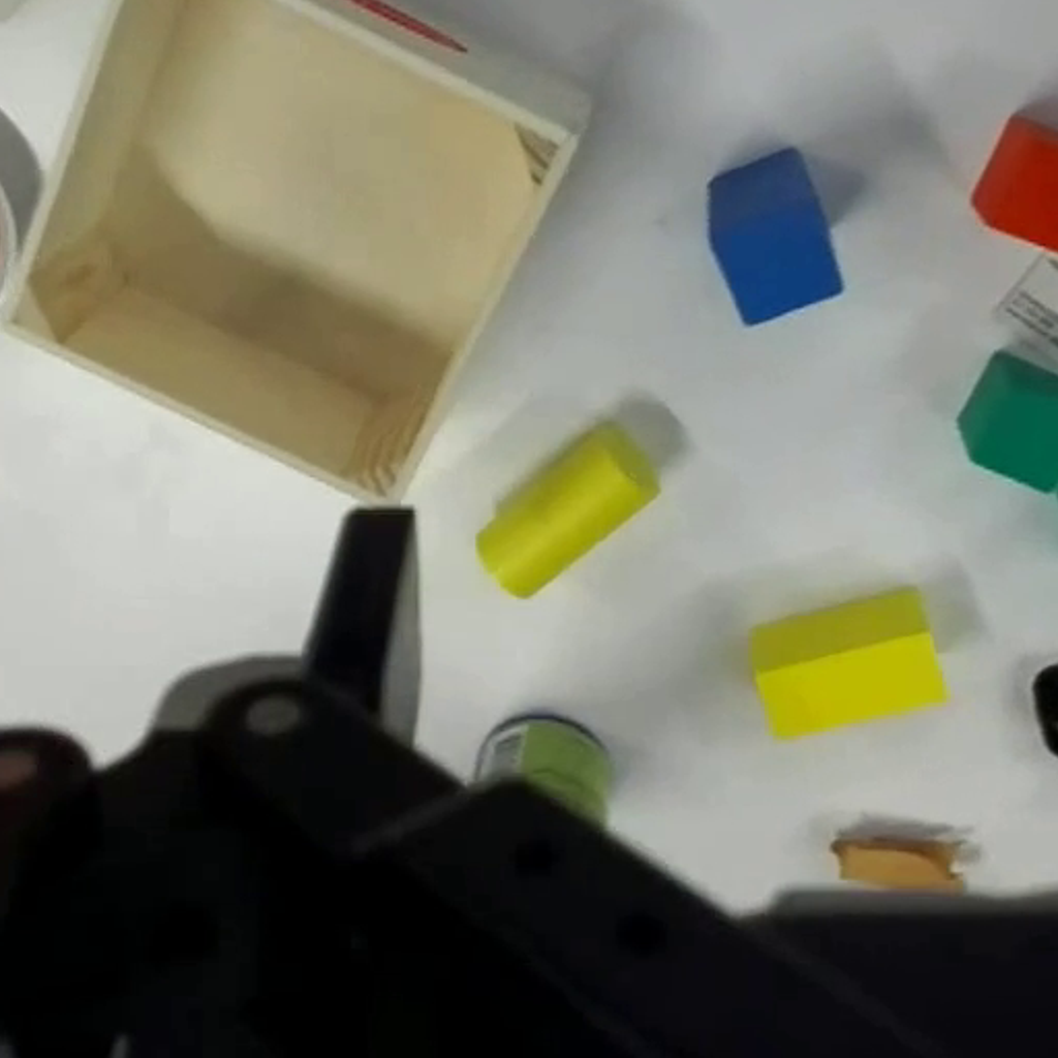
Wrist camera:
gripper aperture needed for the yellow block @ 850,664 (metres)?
Around 0.040 metres, I'd say.
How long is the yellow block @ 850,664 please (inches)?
Somewhere around 2.4 inches.
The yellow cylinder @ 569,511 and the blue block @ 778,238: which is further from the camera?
Farther: the yellow cylinder
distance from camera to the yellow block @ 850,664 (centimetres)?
The yellow block @ 850,664 sits about 50.3 centimetres away.
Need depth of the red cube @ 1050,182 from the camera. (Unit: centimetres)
Roughly 43.4 centimetres.
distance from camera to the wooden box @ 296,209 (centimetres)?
49.5 centimetres.
